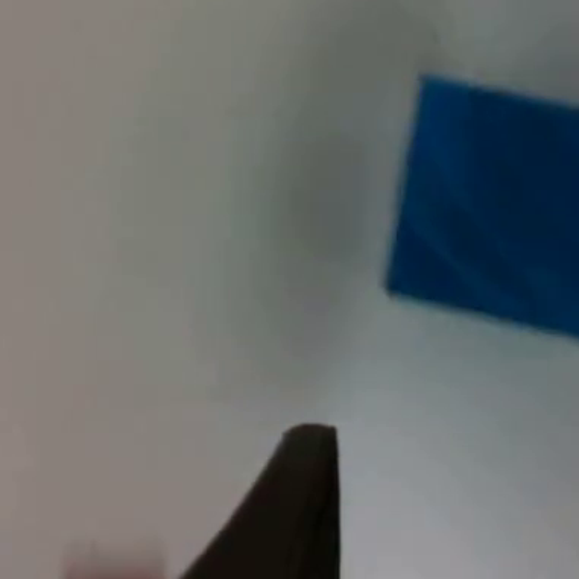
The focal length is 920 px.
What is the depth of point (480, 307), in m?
0.205
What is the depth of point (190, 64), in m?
0.262
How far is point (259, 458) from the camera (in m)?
0.254
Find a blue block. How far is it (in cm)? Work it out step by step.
Position in the image: (514, 192)
Opposite edges: (489, 313), (534, 99)
Apparent size = √((534 - 489)² + (313 - 99)²) = 219 px
True size ≈ 4.9 cm
Depth = focal length · true size / apparent size = 920 · 4.9 / 219 = 20.6 cm
